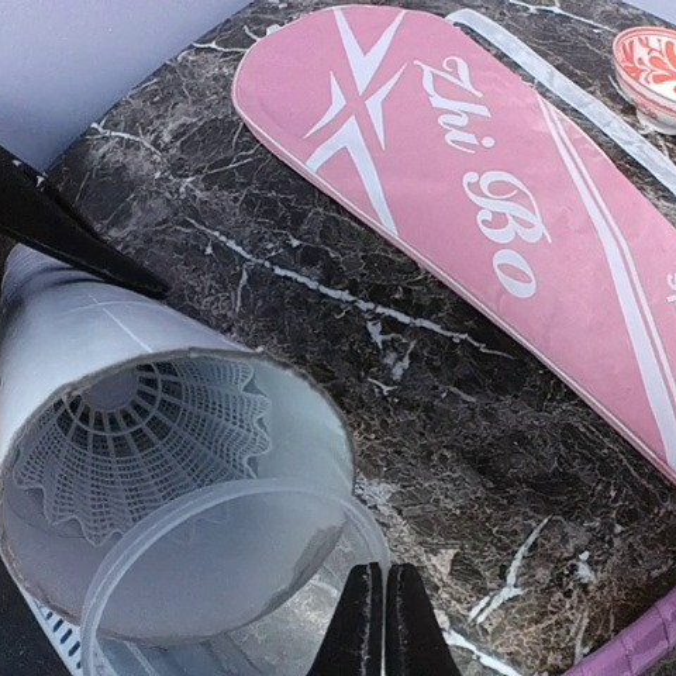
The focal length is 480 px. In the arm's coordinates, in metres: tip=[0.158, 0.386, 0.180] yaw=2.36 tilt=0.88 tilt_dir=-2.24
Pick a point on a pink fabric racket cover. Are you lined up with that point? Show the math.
Pink fabric racket cover: at (380, 102)
Spot straight below the gripper: (425, 559)
Offset right in the picture ≈ -0.023 m
Offset up in the picture ≈ 0.354 m
Picture right, in the arm's axes = (cos(yaw), sin(yaw)) = (cos(2.36), sin(2.36)) = (-0.710, 0.704)
Picture up, in the arm's axes = (-sin(yaw), cos(yaw)) = (-0.704, -0.710)
Move = offset right × picture right + offset up × picture up = -0.023 × (-0.710, 0.704) + 0.354 × (-0.704, -0.710) = (-0.233, -0.268) m
New position = tip + move = (0.158, 0.386) + (-0.233, -0.268) = (-0.075, 0.118) m
Distance to move = √((-0.233)² + (-0.268)²) = 0.355 m
Lined up (within 0.02 m)? 0.355 ≥ 0.02, so no
